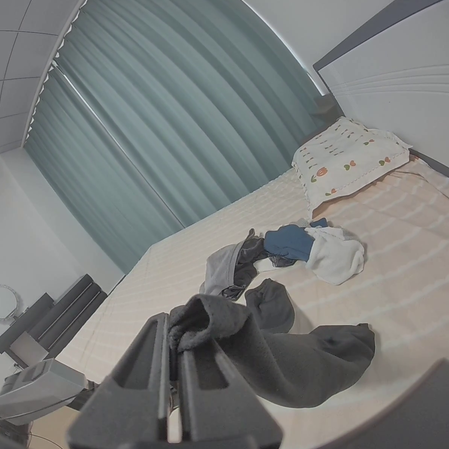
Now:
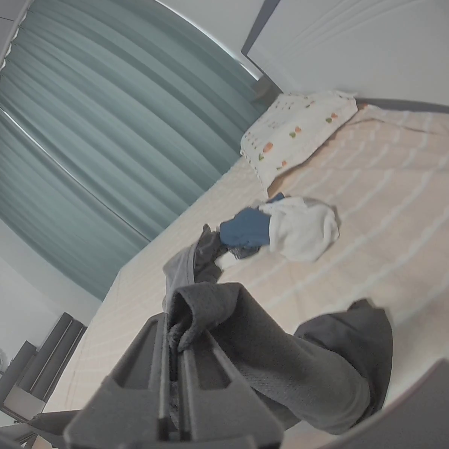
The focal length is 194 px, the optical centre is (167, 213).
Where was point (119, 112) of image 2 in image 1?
[180, 97]
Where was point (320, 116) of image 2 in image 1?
[375, 157]
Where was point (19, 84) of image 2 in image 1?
[82, 51]
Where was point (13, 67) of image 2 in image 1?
[79, 33]
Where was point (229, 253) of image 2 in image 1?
[268, 259]
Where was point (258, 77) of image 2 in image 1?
[323, 93]
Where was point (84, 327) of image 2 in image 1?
[102, 291]
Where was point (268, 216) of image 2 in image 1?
[312, 239]
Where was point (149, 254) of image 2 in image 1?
[184, 239]
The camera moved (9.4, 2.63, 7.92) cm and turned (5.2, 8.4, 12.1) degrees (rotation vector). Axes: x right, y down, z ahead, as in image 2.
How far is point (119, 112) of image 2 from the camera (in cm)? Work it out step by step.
Same point in image 1: (180, 97)
Lens distortion: too large to triangulate
Estimated depth: about 147.3 cm
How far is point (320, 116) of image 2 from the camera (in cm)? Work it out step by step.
Same point in image 1: (375, 157)
Lens distortion: too large to triangulate
Estimated depth: about 48.3 cm
